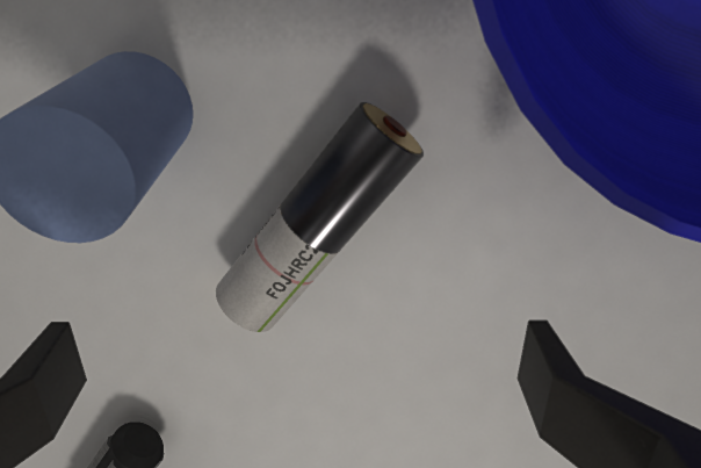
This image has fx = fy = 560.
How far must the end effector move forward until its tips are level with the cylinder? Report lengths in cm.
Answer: 0.7 centimetres
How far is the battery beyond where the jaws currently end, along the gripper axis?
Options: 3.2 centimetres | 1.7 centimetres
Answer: 3.2 centimetres
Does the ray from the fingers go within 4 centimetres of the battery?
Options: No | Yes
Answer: Yes
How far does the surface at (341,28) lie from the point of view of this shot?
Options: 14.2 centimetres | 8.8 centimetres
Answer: 14.2 centimetres
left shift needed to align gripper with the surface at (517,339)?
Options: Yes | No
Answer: No
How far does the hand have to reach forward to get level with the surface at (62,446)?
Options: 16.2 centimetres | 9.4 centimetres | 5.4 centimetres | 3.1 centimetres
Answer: 5.4 centimetres
